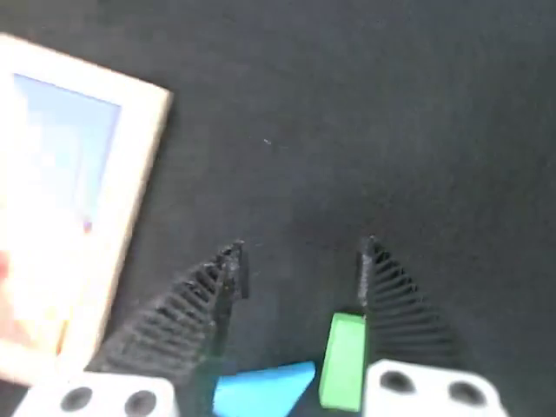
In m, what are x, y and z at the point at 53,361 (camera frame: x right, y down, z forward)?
(-0.086, 0.063, 0.156)

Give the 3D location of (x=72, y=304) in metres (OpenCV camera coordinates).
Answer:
(-0.078, 0.039, 0.153)

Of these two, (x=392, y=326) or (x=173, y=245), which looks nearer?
(x=392, y=326)

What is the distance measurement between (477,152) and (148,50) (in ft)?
0.435

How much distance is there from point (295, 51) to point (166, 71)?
1.97 inches

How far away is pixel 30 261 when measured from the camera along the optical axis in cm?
15.1

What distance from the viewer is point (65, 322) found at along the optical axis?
0.154 metres

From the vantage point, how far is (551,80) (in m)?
0.153

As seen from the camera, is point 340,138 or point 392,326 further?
point 340,138

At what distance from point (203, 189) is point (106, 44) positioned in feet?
0.215

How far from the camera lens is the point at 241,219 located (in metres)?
0.157

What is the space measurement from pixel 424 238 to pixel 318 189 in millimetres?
47

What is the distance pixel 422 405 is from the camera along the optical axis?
7.0cm

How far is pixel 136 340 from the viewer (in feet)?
0.288

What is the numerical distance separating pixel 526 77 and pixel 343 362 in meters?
0.131

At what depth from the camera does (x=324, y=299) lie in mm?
160

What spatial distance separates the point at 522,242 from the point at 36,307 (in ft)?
0.632

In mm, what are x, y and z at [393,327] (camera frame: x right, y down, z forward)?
(28, 29, 91)

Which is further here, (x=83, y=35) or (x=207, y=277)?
(x=83, y=35)

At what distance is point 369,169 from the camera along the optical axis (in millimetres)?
155

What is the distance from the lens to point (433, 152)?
15.5 centimetres
